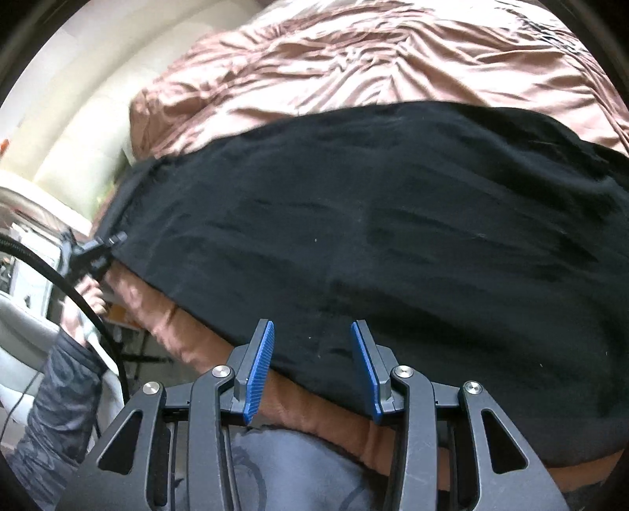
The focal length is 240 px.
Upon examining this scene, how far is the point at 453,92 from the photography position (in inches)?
7.28

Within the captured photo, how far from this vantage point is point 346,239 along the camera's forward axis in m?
0.157

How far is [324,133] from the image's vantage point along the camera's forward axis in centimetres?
20.8

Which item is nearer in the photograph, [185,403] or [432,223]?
[185,403]

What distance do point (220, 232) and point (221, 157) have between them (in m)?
0.121

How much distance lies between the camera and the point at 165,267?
0.223 meters

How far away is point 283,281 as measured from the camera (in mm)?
163

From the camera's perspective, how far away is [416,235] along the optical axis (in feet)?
0.452

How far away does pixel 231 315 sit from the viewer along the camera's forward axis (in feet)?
0.546

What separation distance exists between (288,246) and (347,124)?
0.418 ft

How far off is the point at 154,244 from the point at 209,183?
0.320 ft

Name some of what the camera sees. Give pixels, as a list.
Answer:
- brown bed cover (354,63)
- cream headboard (83,118)
- black cable (92,315)

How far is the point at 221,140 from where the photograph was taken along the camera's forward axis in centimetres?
29.2

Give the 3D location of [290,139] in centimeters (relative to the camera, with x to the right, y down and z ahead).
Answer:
(-2.0, -12.2, 22.4)

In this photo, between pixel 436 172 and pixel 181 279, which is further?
pixel 181 279

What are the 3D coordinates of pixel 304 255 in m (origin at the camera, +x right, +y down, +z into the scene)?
(-0.004, -0.006, 0.163)

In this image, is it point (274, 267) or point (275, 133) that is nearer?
point (274, 267)

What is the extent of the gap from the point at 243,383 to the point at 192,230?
195mm
